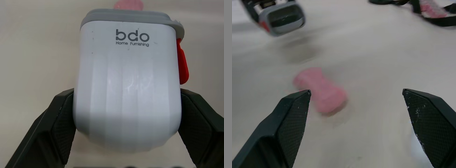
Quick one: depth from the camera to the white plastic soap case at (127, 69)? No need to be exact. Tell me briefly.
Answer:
Around 7 cm.
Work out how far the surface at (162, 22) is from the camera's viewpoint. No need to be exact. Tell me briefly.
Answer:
Depth: 8 cm.
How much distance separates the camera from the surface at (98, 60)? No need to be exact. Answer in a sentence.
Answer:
It's 7 cm away.
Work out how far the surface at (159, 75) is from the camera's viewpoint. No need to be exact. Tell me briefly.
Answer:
7 cm from the camera.
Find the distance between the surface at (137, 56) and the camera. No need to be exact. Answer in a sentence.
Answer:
Its depth is about 8 cm.
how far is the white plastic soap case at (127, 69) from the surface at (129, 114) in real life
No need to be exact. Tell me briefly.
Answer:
Estimated: 2 cm.
